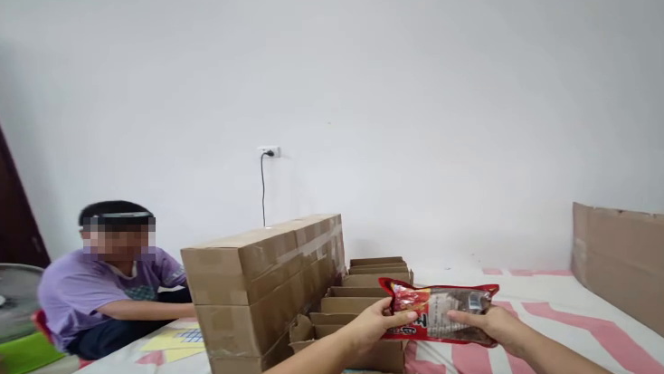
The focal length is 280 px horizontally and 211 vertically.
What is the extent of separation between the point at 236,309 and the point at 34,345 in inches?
83.87

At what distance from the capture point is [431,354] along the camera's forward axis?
0.582 metres

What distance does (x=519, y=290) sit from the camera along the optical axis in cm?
97.1

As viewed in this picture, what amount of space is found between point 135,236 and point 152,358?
0.677 metres

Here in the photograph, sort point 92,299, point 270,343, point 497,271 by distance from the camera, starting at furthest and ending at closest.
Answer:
point 497,271 → point 92,299 → point 270,343

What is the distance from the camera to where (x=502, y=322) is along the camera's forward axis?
0.317 m

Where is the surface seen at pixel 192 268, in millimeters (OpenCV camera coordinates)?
(-247, 198, 535)

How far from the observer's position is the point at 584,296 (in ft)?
2.684

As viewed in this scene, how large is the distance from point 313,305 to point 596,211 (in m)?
1.051

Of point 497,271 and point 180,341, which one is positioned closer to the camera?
point 180,341

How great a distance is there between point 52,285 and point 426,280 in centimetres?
138.7

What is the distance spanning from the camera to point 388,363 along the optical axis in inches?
17.80

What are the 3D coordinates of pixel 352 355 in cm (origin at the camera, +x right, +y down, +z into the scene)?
(2.5, 29.9, 33.5)

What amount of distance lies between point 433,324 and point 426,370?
1.072 feet

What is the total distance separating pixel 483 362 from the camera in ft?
1.717

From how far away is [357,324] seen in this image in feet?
1.195

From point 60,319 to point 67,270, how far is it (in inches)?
13.51

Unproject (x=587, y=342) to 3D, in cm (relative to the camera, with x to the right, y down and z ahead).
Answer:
(66.4, 52.4, 54.3)

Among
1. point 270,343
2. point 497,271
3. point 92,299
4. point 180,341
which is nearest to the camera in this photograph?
point 270,343

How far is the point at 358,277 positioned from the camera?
0.840m

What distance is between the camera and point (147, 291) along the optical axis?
1320 millimetres

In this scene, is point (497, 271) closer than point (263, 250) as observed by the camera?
No
